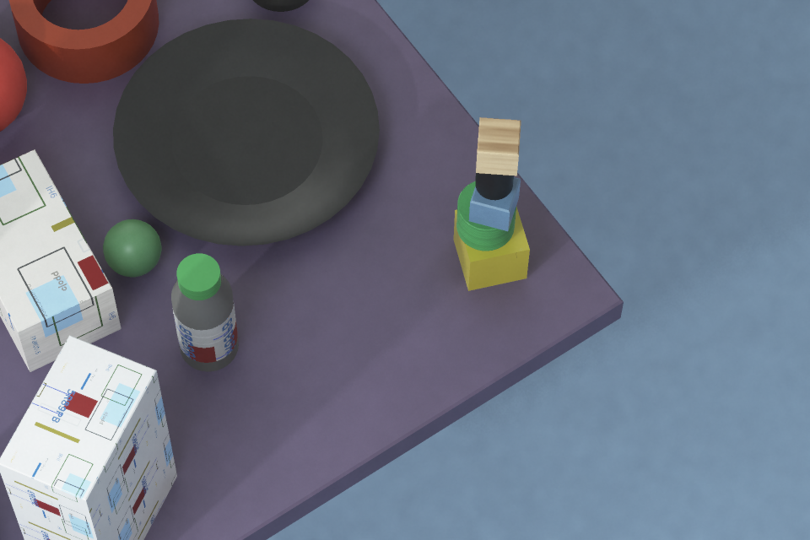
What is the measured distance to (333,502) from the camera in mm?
2455

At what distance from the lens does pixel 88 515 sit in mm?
1522

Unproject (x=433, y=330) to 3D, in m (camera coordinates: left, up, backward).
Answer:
(-0.021, -0.044, -1.752)

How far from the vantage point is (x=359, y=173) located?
1.79 m

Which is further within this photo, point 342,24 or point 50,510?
point 342,24

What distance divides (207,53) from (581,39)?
951 millimetres

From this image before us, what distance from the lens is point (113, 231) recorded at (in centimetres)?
174.6

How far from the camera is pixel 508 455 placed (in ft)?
8.14

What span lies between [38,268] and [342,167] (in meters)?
0.25

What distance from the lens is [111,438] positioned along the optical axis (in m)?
1.52

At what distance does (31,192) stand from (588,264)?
16.30 inches

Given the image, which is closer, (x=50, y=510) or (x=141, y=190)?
(x=50, y=510)

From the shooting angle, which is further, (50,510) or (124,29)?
(124,29)

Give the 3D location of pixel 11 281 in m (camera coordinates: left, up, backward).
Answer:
(0.280, -0.008, -1.694)

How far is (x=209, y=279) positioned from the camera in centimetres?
164.3

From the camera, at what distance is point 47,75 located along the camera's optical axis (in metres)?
1.85

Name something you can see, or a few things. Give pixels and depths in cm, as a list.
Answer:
- ball (132, 248): 173.7 cm
- bottle (204, 314): 166.1 cm

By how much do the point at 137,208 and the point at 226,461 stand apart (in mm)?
220
